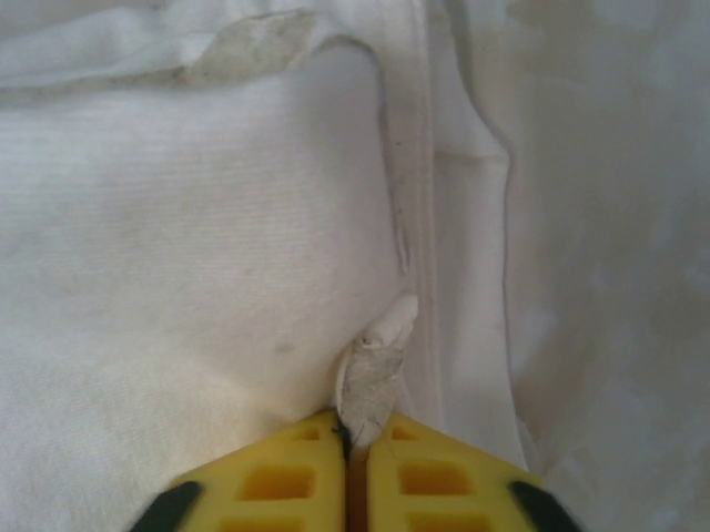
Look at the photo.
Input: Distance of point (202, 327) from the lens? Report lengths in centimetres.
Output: The camera is 8.3 cm from point (202, 327).
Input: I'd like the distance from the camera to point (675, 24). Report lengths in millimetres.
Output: Looks like 109 mm.
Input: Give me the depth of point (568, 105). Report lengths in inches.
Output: It's about 4.2 in away.
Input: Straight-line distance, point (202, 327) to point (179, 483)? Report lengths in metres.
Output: Roughly 0.028 m in a straight line.
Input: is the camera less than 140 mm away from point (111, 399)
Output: yep
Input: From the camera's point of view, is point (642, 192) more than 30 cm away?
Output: nope
